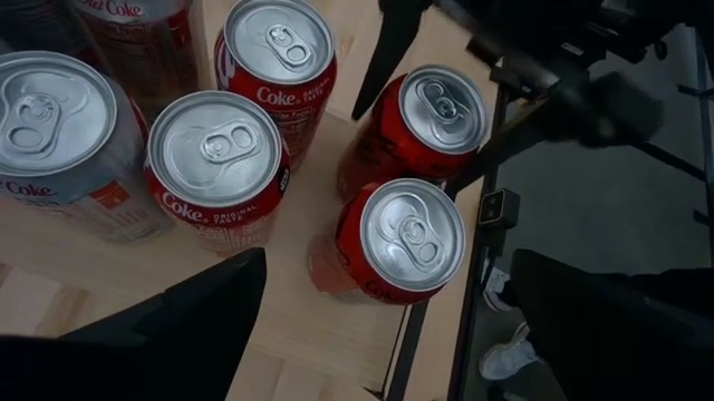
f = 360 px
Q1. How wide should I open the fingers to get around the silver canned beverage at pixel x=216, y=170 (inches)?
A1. Best guess: 2.3 inches.

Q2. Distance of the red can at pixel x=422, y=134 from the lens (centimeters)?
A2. It's roughly 18.8 centimeters from the lens.

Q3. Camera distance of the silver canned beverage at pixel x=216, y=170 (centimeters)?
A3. It's roughly 15.3 centimeters from the lens.

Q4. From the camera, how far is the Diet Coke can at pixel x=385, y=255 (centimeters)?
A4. Around 16.3 centimeters.

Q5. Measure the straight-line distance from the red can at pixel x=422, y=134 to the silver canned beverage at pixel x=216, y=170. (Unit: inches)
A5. Approximately 4.0 inches.

